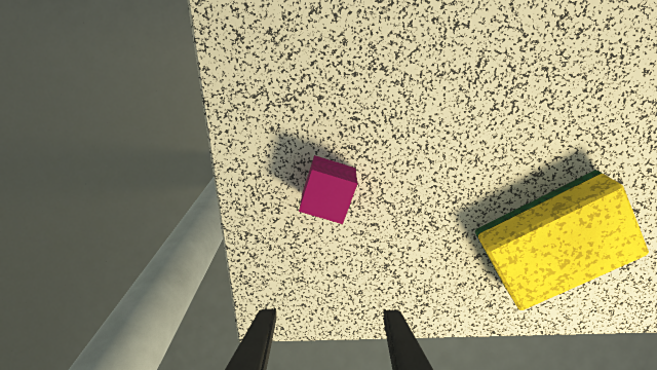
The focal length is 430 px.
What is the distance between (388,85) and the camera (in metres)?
0.26

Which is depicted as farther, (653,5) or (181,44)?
(181,44)

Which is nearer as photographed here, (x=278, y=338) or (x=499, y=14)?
(x=499, y=14)

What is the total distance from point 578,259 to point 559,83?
10.9cm

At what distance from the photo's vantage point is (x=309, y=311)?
320mm

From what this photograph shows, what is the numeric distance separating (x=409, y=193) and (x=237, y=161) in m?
0.11

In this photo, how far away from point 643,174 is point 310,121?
0.22 m

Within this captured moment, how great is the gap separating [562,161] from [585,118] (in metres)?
0.03

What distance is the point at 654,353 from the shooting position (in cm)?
143.8

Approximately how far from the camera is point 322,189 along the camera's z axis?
0.830ft

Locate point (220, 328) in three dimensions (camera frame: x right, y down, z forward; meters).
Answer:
(-0.360, 0.476, 1.426)

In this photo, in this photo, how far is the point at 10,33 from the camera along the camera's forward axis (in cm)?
109.2

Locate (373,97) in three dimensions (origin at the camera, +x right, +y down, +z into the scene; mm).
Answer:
(27, -53, 261)

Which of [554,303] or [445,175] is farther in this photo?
[554,303]

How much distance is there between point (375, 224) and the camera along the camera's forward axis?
0.959ft

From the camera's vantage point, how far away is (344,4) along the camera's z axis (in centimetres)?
24.2

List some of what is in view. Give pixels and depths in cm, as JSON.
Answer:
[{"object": "sponge", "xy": [564, 239], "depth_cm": 26.3}, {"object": "cube", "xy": [329, 189], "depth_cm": 25.3}]

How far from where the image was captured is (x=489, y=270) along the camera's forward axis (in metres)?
0.30
